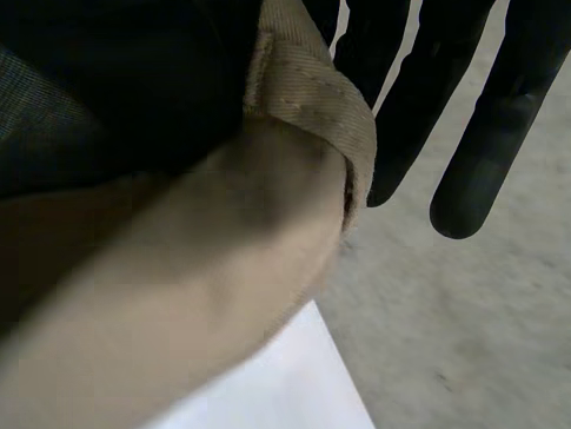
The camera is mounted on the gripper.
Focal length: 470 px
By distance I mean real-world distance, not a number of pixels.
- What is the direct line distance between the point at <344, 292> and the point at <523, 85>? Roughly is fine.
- 517 millimetres
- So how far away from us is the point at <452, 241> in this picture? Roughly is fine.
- 565 millimetres
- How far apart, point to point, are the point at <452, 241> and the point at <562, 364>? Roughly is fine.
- 189 millimetres
